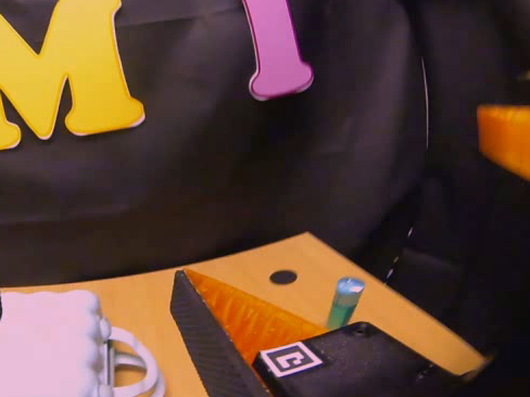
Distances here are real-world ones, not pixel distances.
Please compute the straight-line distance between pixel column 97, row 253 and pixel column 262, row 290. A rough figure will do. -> approx 33 cm
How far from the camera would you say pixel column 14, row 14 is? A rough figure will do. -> That's 39 cm.
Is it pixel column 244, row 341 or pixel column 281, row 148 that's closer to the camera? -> Pixel column 244, row 341, by the look of it.
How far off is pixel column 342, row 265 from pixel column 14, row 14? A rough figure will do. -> Looks like 82 cm.
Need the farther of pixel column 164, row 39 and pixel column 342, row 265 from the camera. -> Pixel column 342, row 265.
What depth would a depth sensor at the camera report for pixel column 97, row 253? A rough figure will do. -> Its depth is about 61 cm.
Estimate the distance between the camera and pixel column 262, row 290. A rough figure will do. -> Pixel column 262, row 290 sits about 62 cm away.
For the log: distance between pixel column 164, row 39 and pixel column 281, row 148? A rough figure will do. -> I get 33 cm.
